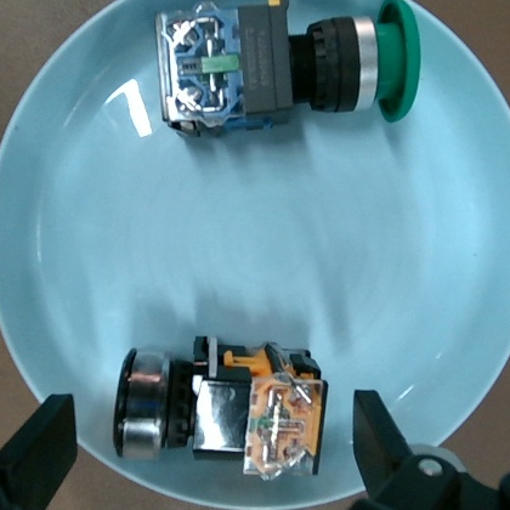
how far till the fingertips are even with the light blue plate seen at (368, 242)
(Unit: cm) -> 1.3 centimeters more.
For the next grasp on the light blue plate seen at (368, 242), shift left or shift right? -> Right!
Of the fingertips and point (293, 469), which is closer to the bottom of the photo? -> Point (293, 469) is closer to the bottom edge than the fingertips.
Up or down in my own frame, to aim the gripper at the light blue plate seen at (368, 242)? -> The gripper should go up.
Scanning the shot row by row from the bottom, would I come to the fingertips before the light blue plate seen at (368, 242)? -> Yes.
